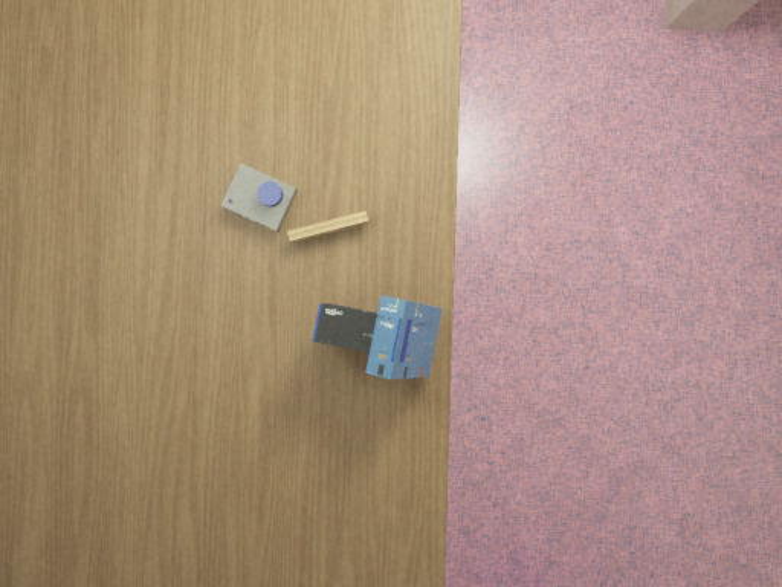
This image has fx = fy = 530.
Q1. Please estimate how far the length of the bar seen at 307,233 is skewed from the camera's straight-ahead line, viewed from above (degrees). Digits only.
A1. 71

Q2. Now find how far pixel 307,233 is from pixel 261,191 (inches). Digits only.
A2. 3.7

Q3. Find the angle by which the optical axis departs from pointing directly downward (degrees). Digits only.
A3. 1

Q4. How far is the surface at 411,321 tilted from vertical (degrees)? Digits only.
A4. 28

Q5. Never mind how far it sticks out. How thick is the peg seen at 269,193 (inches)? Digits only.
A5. 1.5

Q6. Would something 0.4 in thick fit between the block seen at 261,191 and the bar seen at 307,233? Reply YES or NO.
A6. YES.

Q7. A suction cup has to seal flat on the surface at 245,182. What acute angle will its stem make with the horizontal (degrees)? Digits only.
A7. 90

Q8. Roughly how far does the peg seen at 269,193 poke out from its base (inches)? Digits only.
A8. 0.6

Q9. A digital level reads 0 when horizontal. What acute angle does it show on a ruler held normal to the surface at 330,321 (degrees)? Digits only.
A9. 90

